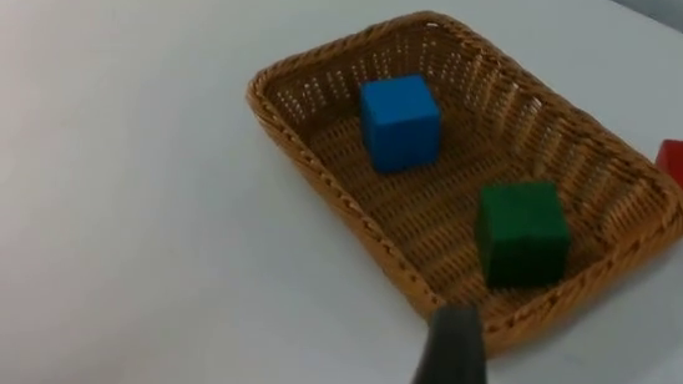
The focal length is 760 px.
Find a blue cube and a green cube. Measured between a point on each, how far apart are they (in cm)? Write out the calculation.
Blue cube: pixel (400, 115), depth ≈ 54.9 cm
Green cube: pixel (521, 231), depth ≈ 46.9 cm
Offset across the image ≈ 10.6 cm
Depth offset = 54.9 - 46.9 = 8.0 cm
Straight-line distance = √(offset across the image² + depth offset²) = √(10.6² + 8.0²) = 13.3 cm
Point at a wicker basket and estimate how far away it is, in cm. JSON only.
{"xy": [511, 129], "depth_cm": 59.2}
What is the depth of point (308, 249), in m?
0.535
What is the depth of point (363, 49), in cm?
61.5
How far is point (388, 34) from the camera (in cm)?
62.3
